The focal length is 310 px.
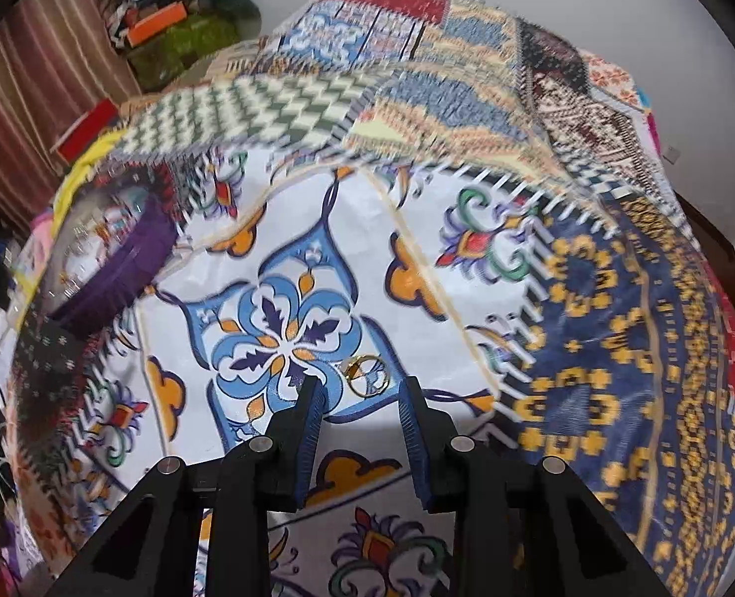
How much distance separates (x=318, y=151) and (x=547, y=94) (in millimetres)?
435

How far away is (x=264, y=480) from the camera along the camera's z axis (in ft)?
0.20

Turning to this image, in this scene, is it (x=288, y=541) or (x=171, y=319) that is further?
(x=171, y=319)

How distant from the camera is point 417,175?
136mm

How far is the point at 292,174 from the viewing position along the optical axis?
14.2 centimetres

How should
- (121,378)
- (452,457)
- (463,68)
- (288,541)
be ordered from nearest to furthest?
(452,457)
(288,541)
(121,378)
(463,68)

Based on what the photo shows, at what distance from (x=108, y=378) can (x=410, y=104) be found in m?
0.25

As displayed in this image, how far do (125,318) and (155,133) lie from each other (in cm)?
18.5

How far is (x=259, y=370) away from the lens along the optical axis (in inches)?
4.96

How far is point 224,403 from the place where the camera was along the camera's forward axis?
117 mm

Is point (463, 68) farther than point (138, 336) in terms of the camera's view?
Yes

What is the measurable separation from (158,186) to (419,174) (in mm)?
187

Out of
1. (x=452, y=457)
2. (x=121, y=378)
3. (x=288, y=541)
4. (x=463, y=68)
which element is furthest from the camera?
(x=463, y=68)

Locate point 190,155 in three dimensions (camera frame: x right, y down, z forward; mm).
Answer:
(-124, -103, 174)

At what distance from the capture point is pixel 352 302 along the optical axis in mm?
134

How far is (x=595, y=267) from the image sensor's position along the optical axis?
119 millimetres

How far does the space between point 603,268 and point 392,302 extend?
0.351ft

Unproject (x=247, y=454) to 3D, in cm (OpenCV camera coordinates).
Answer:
(-3.1, 4.0, 6.8)

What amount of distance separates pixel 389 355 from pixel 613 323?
10.5 cm

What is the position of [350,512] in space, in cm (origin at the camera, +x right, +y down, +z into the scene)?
(-0.6, 8.4, 9.9)

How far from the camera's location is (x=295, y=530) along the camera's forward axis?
9.4 centimetres

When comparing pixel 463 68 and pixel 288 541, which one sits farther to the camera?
pixel 463 68

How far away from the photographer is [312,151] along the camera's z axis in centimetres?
15.0
